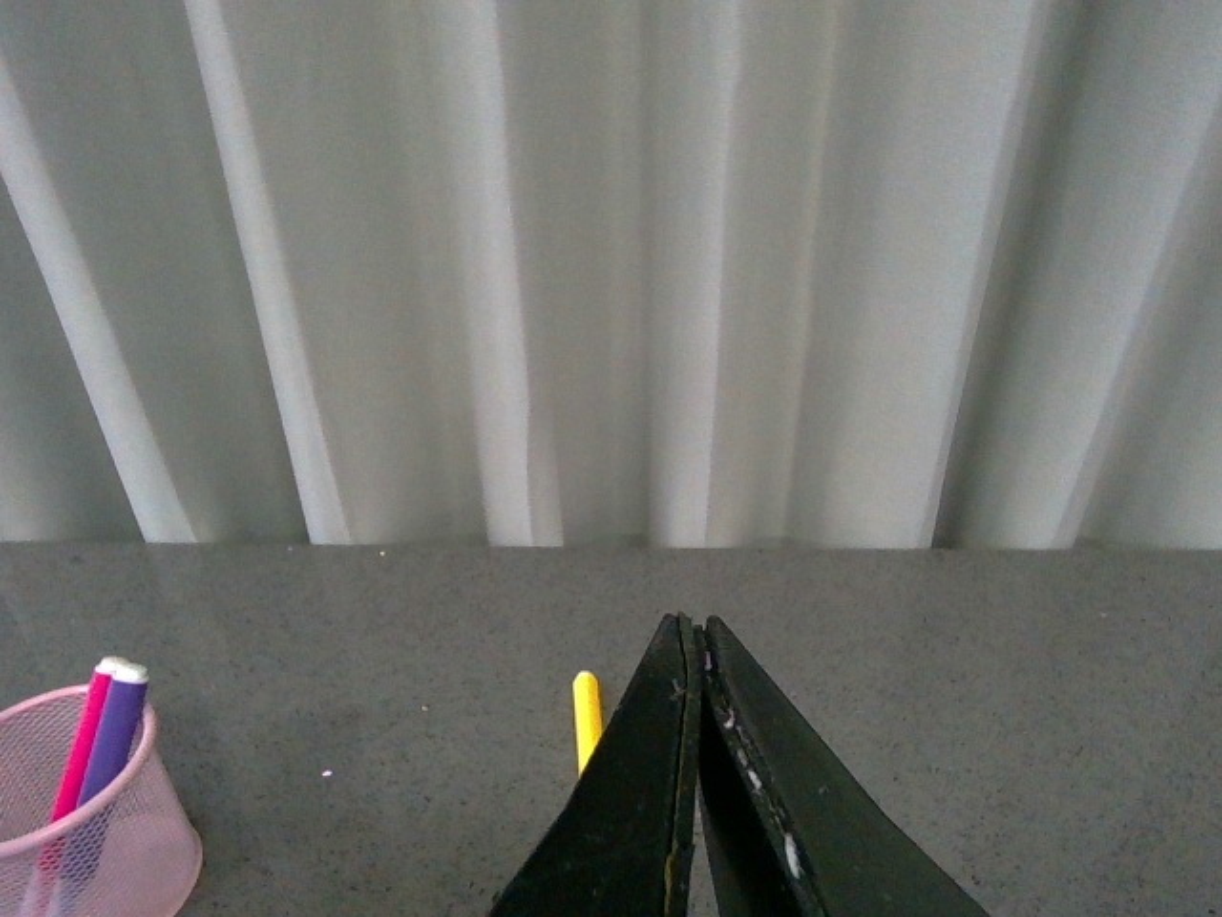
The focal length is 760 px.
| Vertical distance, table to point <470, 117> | 33.3 cm |
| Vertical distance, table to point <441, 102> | 34.1 cm |
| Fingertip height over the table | 29.1 cm |
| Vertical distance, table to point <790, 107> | 33.5 cm |
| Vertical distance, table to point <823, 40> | 37.3 cm |
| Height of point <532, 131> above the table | 32.4 cm |
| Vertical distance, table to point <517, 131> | 32.4 cm |
